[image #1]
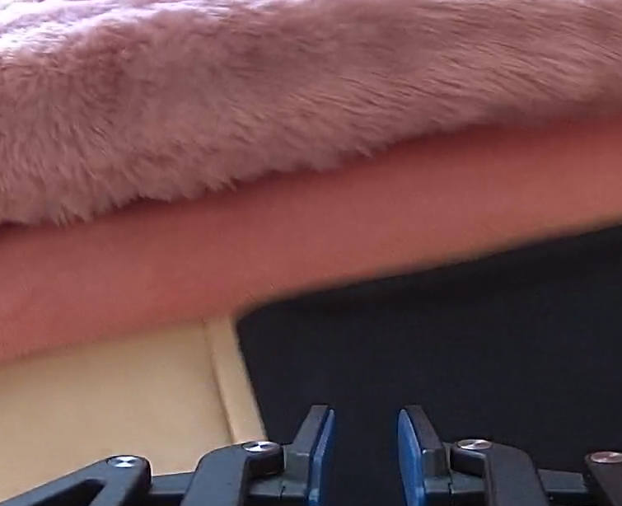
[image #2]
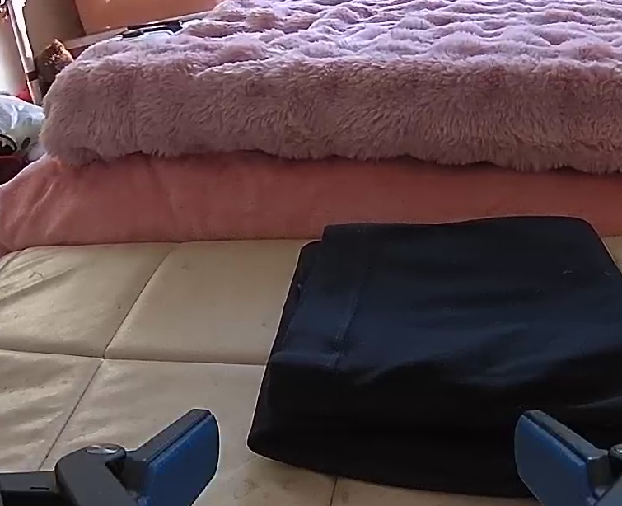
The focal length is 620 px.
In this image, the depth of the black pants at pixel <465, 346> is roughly 34 centimeters.
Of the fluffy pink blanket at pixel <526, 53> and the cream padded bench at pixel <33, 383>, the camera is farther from the fluffy pink blanket.
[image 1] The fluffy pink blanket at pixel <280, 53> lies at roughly 33 centimeters from the camera.
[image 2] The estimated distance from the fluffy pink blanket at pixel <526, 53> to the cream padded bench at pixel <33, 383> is 53 centimeters.
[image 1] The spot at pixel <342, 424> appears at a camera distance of 23 centimeters.
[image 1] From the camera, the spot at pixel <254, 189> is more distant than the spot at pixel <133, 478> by 25 centimeters.
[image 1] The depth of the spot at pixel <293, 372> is 25 centimeters.
